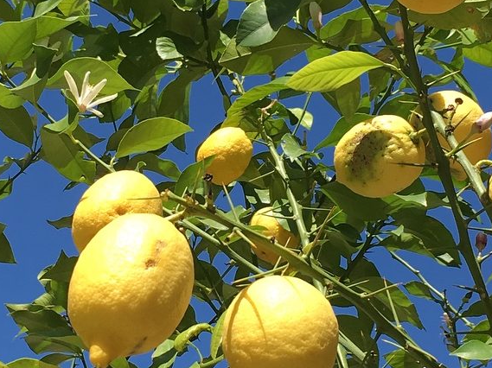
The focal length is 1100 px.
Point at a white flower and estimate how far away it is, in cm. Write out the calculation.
Position in the image: (87, 93)
Edges: (63, 73), (103, 115)
Size in pixels = √((103 − 63)² + (115 − 73)²) = 58 px
Actual size ≈ 3.9 cm
Distance = focal length × actual size ÷ size in pixels = 1100 × 3.9 ÷ 58 = 74.0 cm
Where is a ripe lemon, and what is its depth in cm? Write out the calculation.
Position in the image: (130, 288)
Edges: (93, 364), (162, 218)
Size in pixels = √((162 − 93)² + (364 − 218)²) = 161 px
Actual size ≈ 8.8 cm
Distance = focal length × actual size ÷ size in pixels = 1100 × 8.8 ÷ 161 = 60.1 cm
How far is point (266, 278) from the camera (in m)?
0.647
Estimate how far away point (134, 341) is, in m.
0.602
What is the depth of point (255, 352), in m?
0.619
